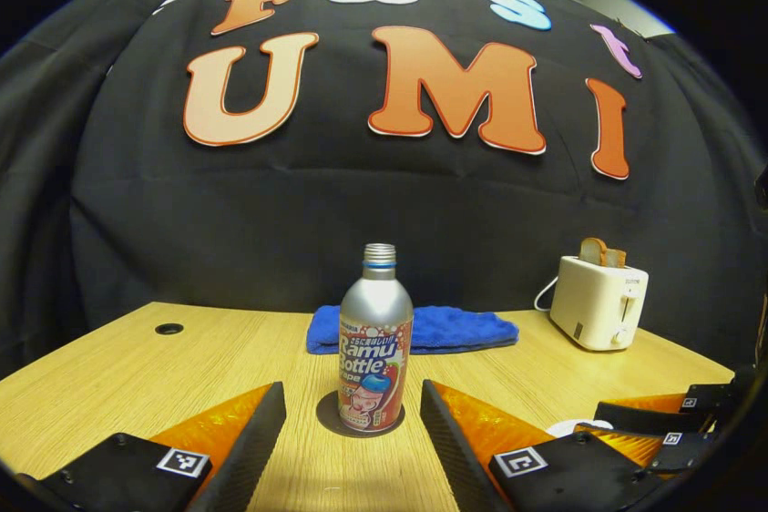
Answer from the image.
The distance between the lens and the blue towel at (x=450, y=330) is 0.42 m.
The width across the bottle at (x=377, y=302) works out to 0.05 m.
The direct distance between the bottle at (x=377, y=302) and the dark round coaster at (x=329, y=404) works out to 0.15 m.
